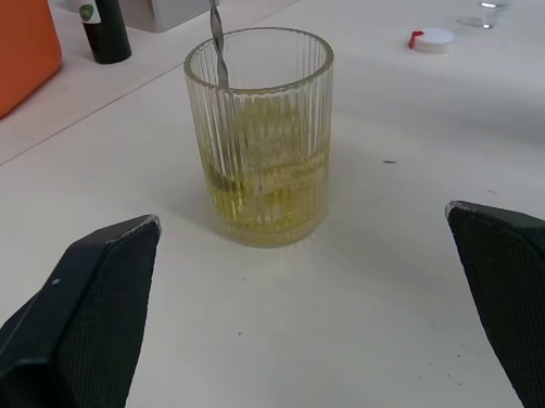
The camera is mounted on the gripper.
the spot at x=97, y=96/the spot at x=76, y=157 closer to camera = The spot at x=76, y=157
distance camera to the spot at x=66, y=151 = 31 cm
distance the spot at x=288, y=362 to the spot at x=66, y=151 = 23 cm
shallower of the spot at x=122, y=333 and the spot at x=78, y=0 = The spot at x=122, y=333
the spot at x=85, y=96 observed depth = 37 cm
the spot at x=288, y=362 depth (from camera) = 18 cm
